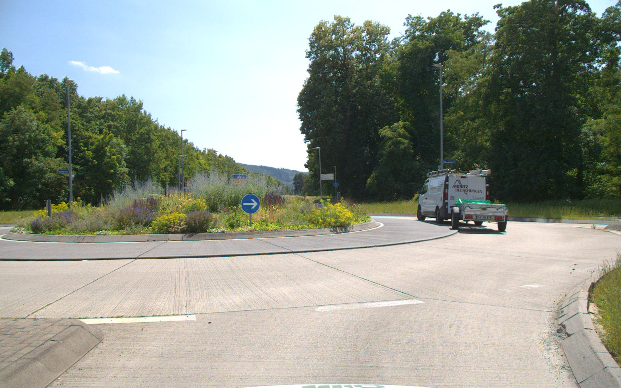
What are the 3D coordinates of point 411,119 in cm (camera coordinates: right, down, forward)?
(1265, -893, 6889)

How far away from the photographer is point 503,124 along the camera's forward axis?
130 feet

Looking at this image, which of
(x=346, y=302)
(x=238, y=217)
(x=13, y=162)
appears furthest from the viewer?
(x=13, y=162)

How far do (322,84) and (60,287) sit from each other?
57105mm

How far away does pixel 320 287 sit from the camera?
819 cm

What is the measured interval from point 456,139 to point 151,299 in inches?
2062

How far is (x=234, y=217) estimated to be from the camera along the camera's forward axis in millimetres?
15832

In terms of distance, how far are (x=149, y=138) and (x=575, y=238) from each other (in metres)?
68.2

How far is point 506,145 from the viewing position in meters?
40.2

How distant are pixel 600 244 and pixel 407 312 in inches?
393

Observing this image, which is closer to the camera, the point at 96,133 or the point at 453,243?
the point at 453,243

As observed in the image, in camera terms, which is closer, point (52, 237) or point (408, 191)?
point (52, 237)

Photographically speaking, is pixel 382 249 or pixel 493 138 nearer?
pixel 382 249

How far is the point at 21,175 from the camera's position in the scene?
51.6m

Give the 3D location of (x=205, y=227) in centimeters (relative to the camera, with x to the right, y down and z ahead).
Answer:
(-314, 98, 1488)

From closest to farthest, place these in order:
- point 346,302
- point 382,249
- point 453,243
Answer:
point 346,302, point 382,249, point 453,243

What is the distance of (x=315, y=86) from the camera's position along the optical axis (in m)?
65.2

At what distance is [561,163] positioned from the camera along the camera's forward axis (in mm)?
37381

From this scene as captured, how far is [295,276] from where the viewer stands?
9.16 m

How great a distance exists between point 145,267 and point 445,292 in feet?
18.7

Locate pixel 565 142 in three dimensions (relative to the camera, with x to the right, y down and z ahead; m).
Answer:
(18.01, -3.33, 37.68)

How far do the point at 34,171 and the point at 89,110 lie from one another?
21451mm

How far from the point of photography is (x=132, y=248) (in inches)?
504
